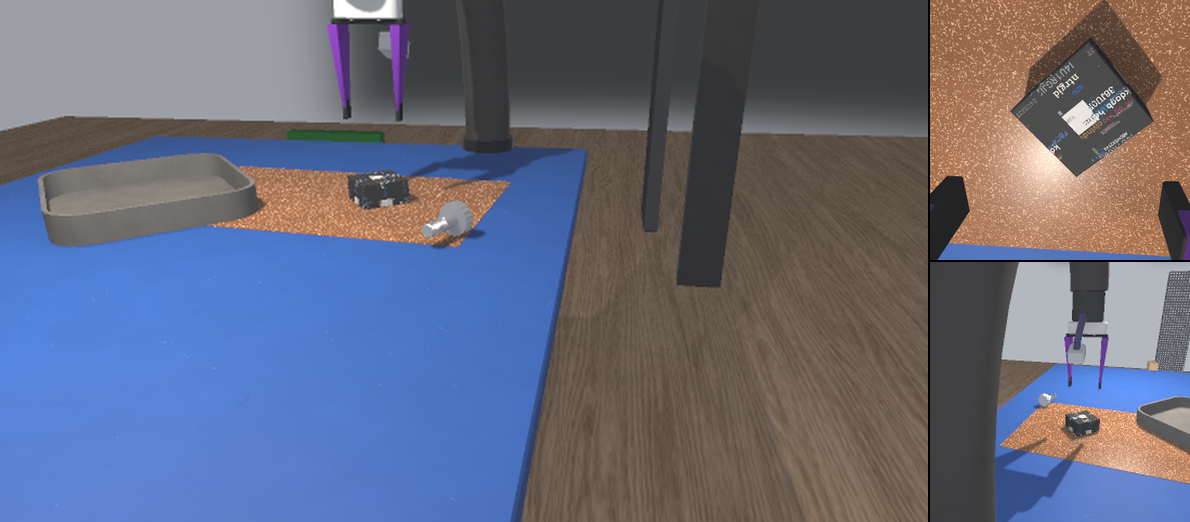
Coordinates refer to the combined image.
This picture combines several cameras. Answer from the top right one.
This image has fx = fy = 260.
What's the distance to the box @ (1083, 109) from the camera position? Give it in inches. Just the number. 6.0
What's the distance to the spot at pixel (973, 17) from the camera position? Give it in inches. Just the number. 6.9
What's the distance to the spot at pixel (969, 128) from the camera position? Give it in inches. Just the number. 8.1
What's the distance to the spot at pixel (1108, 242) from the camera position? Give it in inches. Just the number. 9.1
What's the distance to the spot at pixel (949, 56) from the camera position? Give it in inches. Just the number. 7.3
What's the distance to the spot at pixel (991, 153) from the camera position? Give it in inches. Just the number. 8.4
